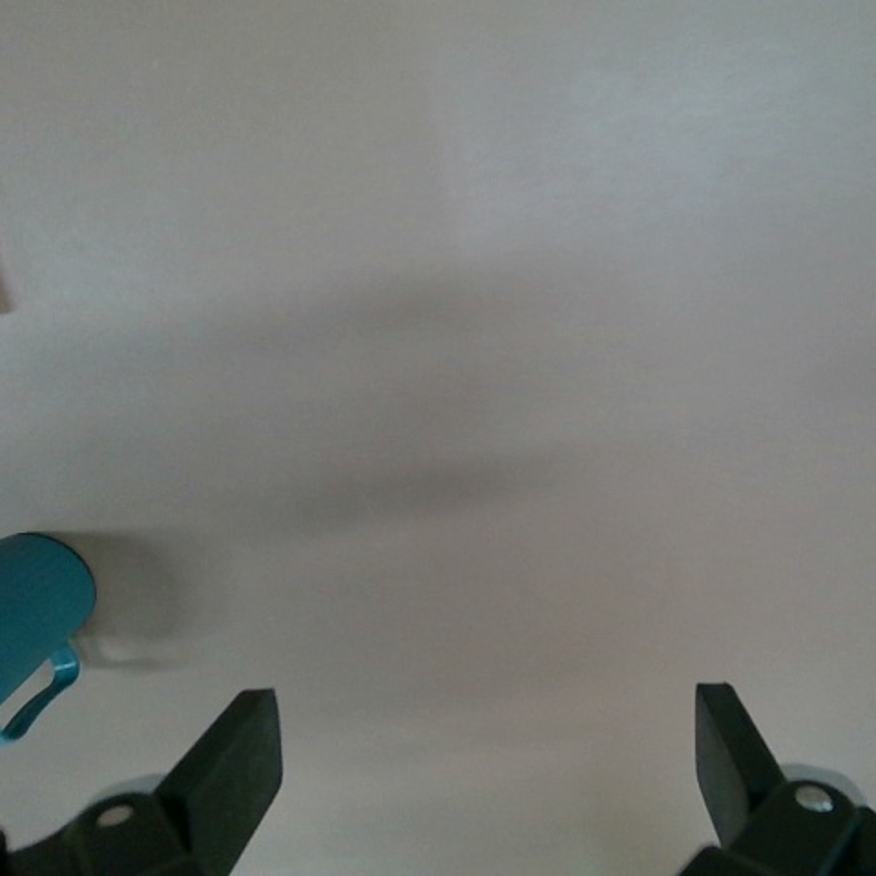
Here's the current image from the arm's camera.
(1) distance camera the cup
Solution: about 407 mm
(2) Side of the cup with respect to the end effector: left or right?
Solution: left
